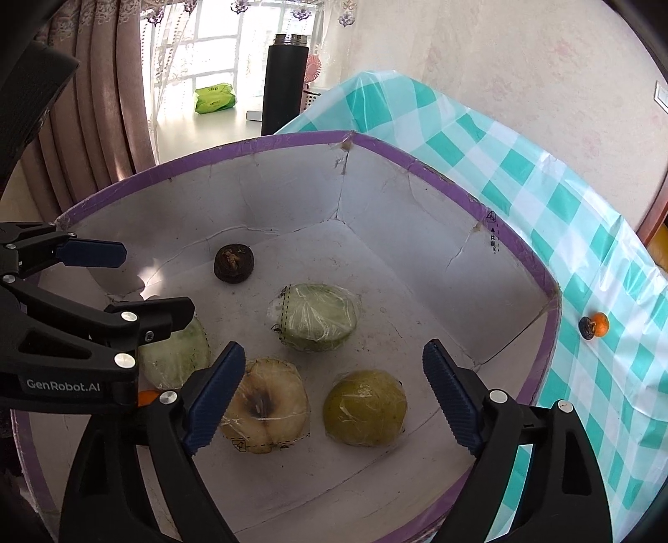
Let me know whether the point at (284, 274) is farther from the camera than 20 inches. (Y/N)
N
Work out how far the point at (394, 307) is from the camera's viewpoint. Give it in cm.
24.1 centimeters
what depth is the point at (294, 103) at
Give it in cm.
34.7 centimeters
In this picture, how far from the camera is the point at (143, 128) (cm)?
40.9 centimeters
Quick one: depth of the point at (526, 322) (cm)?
15.0 centimeters
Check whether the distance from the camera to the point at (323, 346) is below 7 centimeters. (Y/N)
N
